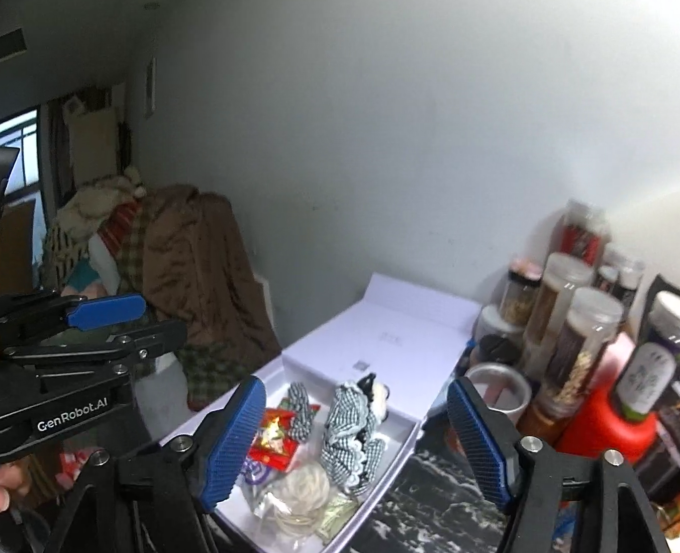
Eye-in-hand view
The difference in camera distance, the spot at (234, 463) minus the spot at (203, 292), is -0.736 m.
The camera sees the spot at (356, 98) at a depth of 0.545 m.
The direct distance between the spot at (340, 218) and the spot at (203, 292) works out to 0.443 m.
